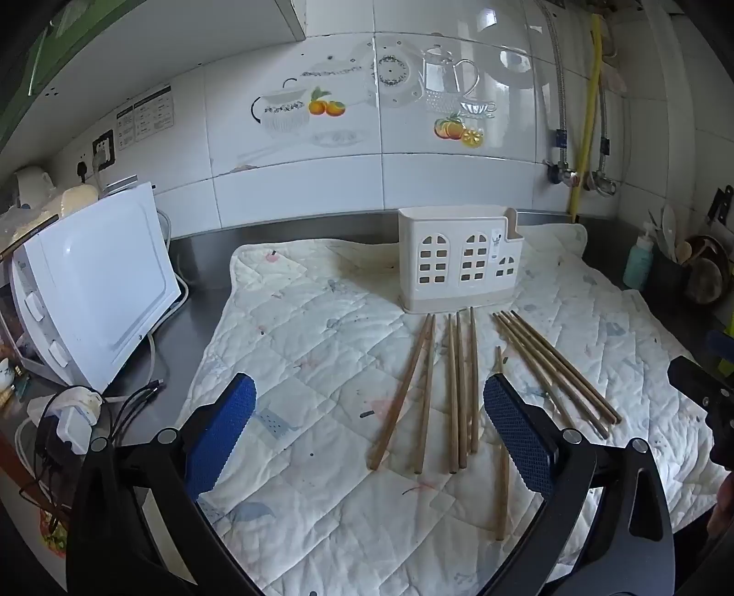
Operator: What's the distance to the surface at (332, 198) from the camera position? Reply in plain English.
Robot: It's roughly 19.8 inches from the lens.
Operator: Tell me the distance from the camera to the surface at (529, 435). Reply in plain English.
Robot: Somewhere near 2.7 inches.
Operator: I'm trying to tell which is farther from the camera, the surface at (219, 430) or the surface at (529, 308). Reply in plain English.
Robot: The surface at (529, 308) is further.
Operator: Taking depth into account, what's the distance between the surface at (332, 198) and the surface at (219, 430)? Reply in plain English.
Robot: The distance is about 19.1 inches.
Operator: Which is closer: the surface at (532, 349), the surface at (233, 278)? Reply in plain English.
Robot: The nearer one is the surface at (532, 349).
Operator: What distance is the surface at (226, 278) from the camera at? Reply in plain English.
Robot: Roughly 21.3 inches.
